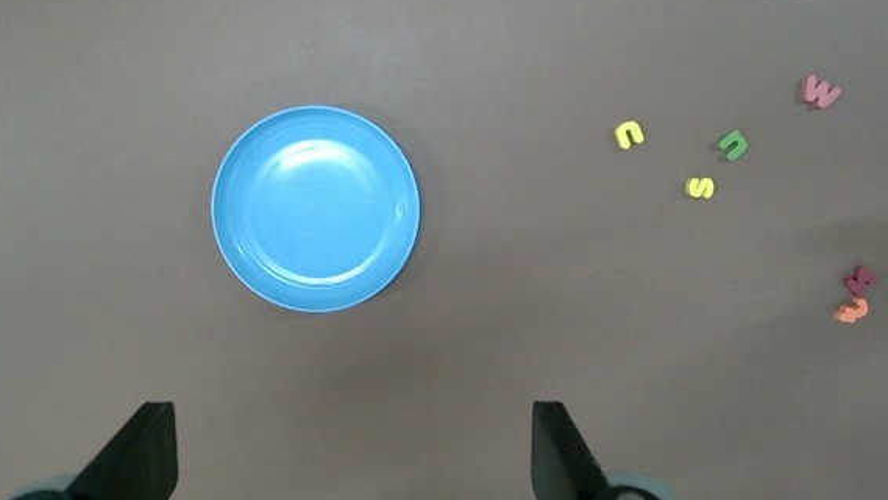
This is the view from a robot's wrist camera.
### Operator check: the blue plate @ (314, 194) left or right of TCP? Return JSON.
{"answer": "left"}

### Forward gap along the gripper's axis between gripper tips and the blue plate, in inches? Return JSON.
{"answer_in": 16.9}

